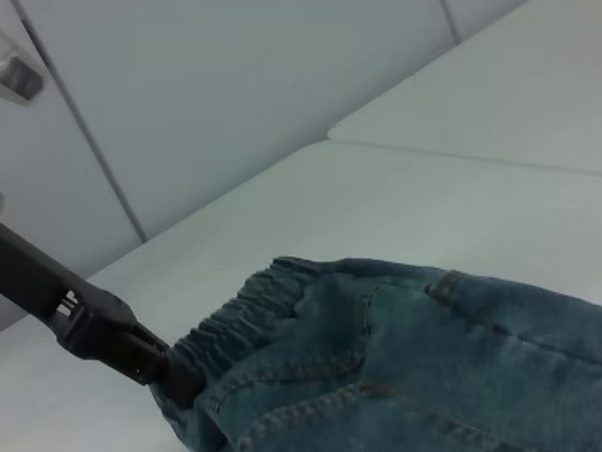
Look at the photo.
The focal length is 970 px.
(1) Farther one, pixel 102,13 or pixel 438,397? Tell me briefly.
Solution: Pixel 102,13, I'd say.
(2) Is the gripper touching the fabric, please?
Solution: Yes, it is.
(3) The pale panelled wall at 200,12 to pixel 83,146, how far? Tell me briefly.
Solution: Just about 162 millimetres.
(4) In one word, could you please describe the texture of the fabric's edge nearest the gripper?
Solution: Gathered
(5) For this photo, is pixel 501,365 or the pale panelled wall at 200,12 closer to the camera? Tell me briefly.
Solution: Pixel 501,365 is closest.
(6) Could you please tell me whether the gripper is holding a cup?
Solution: No, it isn't.
